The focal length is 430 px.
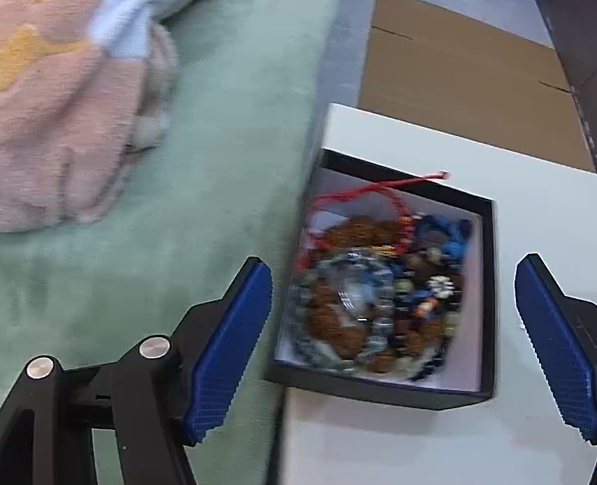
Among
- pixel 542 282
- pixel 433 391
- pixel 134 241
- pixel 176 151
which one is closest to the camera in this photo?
pixel 542 282

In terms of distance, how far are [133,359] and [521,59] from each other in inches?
55.68

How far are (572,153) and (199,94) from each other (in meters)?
1.073

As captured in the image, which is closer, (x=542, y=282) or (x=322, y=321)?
(x=542, y=282)

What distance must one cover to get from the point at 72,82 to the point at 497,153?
32.8 cm

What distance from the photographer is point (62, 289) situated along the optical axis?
0.759 feet

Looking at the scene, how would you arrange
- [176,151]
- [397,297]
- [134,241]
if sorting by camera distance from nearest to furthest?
[397,297] → [134,241] → [176,151]

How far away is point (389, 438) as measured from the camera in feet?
0.731

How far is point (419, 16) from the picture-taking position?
1.141 meters

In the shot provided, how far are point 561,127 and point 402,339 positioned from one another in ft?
3.664

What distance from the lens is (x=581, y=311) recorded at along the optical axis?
0.081 metres

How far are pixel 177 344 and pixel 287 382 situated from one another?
0.459 feet

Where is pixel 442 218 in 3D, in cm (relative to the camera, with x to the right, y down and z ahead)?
(8.6, -1.3, 24.8)

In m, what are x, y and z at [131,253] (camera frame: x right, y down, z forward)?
(-0.102, 0.011, 0.248)

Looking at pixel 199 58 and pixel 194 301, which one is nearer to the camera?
pixel 194 301

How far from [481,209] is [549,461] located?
17.8cm

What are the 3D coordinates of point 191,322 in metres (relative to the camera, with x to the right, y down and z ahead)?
(-0.025, 0.019, 0.095)

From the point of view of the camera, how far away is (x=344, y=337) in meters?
0.228

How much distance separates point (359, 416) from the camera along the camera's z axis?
0.226 meters

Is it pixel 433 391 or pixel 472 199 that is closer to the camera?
pixel 433 391

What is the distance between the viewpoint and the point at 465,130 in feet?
3.132

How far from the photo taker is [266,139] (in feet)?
0.992

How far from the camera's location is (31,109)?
204mm
